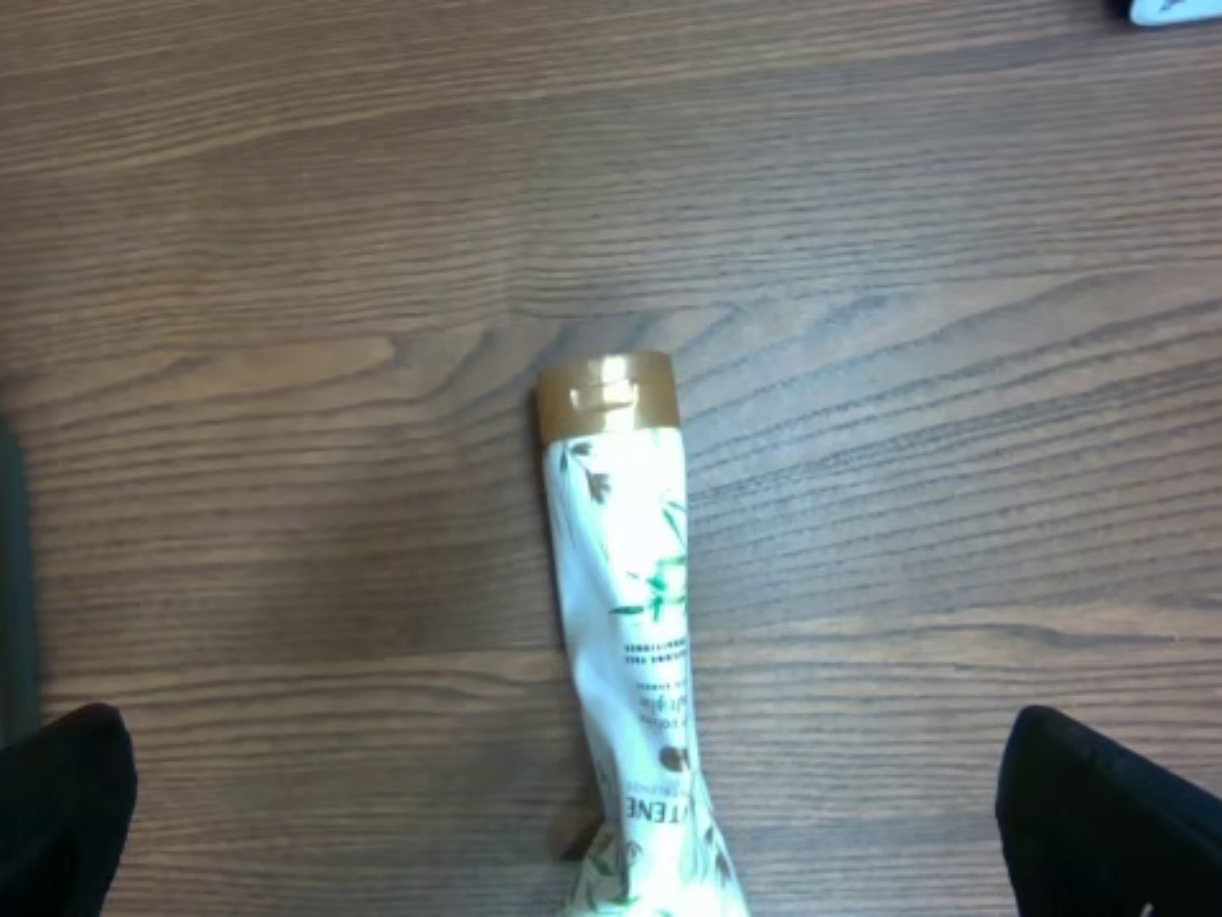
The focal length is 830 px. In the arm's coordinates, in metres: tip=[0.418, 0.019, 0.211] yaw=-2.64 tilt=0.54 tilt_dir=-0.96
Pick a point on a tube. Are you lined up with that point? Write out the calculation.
Tube: at (658, 867)
Going straight down, the gripper lands at: (582, 608)
Error right in the image ≈ 0.024 m
Error up in the image ≈ -0.077 m
Image right, in the arm's axes = (cos(yaw), sin(yaw)) = (cos(-2.64), sin(-2.64)) = (-0.877, -0.481)
Image up, in the arm's axes = (-sin(yaw), cos(yaw)) = (0.481, -0.877)
Move = error right × image right + error up × image up = 0.024 × (-0.877, -0.481) + (-0.077) × (0.481, -0.877) = (-0.058, 0.056) m
Target = tip + move = (0.418, 0.019) + (-0.058, 0.056) = (0.360, 0.075) m
Length of the move = √((-0.058)² + 0.056²) = 0.081 m
Lined up (within 0.02 m)? 0.081 ≥ 0.02, so no
